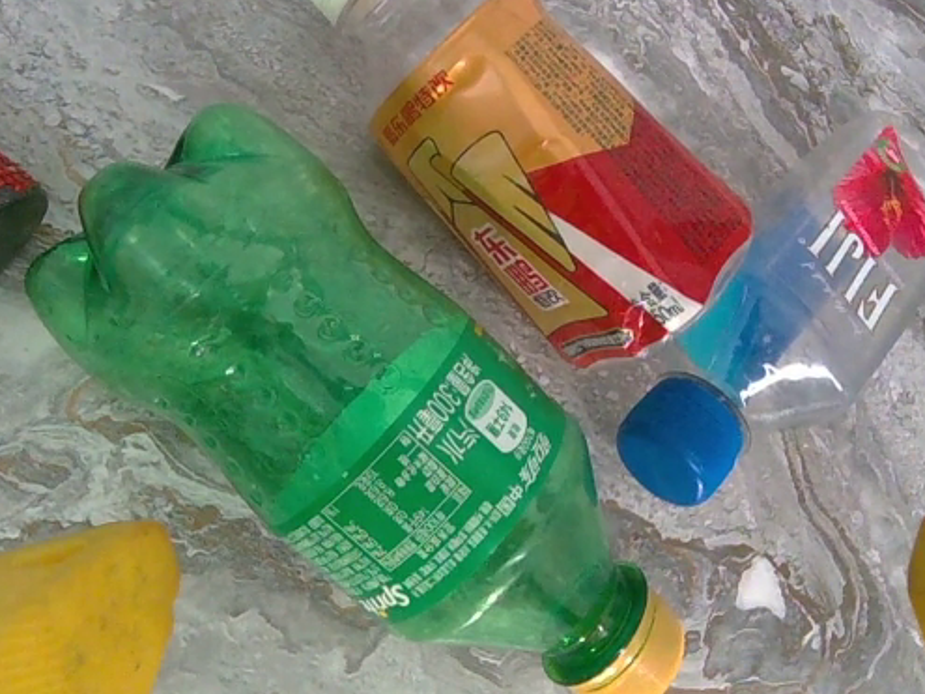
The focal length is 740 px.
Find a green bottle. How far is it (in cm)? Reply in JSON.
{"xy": [227, 290], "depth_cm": 13.4}
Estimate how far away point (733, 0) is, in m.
0.302
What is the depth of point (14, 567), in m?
0.077
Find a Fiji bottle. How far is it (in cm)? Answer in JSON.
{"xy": [849, 245], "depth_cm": 21.8}
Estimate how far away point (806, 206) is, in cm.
21.9
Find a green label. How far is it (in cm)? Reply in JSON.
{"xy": [447, 483], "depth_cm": 13.7}
